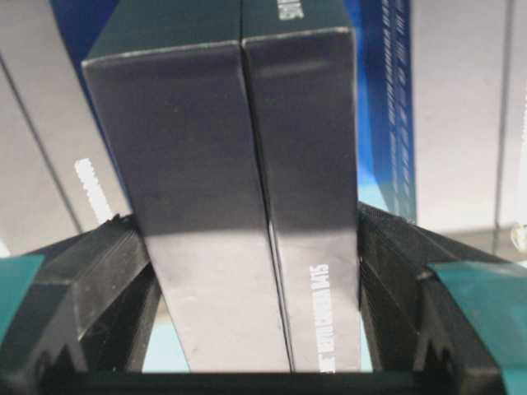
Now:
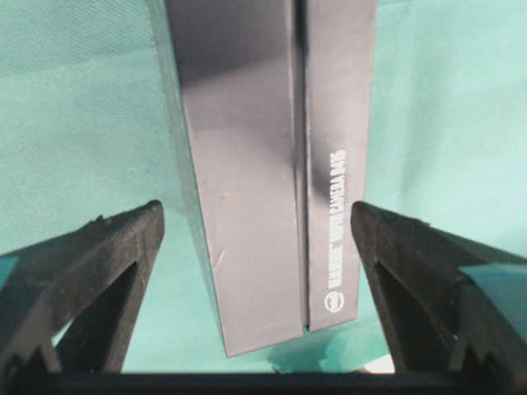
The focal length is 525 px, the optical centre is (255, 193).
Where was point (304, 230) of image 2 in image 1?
out of view
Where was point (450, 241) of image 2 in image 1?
on the gripper
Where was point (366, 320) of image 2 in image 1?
out of view
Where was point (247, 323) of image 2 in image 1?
out of view
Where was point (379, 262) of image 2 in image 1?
on the gripper
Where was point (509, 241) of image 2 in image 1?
out of view
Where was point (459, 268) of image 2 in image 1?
on the gripper
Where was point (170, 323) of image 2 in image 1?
out of view
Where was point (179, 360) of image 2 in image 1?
out of view
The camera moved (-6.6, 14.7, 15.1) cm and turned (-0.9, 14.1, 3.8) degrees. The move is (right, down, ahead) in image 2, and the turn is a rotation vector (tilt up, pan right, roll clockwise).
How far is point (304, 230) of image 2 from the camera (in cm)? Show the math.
Match in image 1: out of view, so can't triangulate
Depth ≈ 17.3 cm
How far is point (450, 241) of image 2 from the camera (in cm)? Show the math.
Match in image 1: it moves with the camera, so can't triangulate
Depth ≈ 11.7 cm
